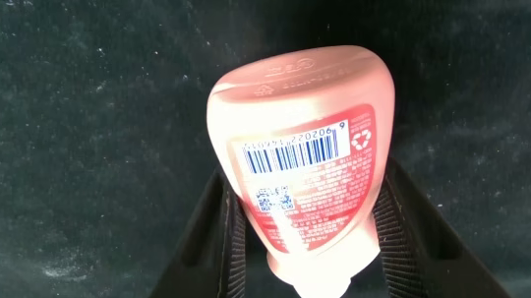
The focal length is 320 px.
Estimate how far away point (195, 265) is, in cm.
7.6
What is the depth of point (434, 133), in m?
0.122
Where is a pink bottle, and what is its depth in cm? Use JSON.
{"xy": [301, 109], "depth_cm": 7.6}
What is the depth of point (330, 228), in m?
0.100
